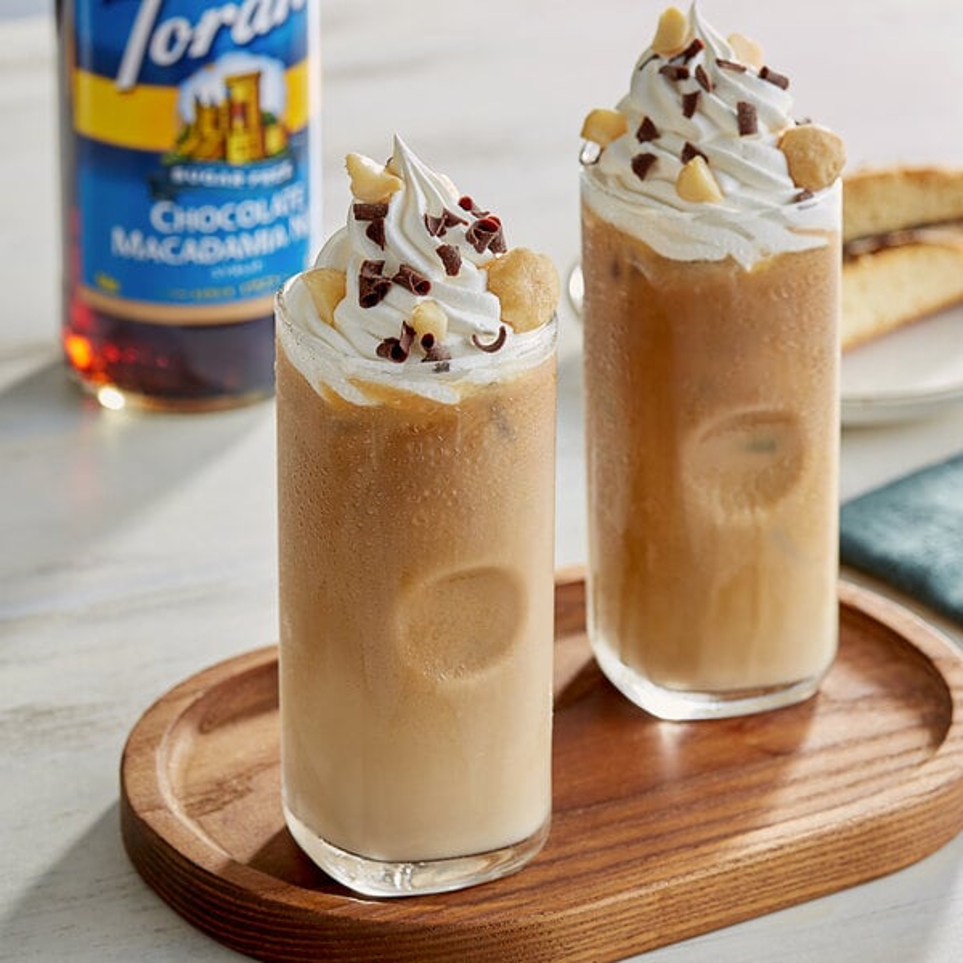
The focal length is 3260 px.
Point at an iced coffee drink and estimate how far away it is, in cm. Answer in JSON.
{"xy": [419, 540], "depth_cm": 77.3}
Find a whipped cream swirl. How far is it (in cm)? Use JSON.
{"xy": [387, 316], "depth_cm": 75.8}
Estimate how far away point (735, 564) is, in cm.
88.4
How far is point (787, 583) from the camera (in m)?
0.89
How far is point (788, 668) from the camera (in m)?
0.90
